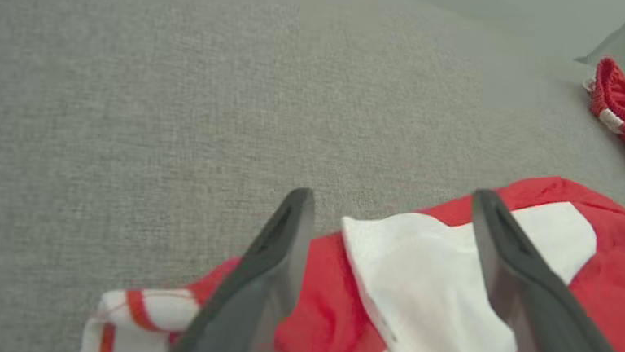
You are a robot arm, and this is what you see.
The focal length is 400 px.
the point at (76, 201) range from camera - 5.7in
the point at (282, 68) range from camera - 8.4in
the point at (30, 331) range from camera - 4.9in
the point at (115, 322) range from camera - 4.8in
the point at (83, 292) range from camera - 5.2in
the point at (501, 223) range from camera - 3.2in
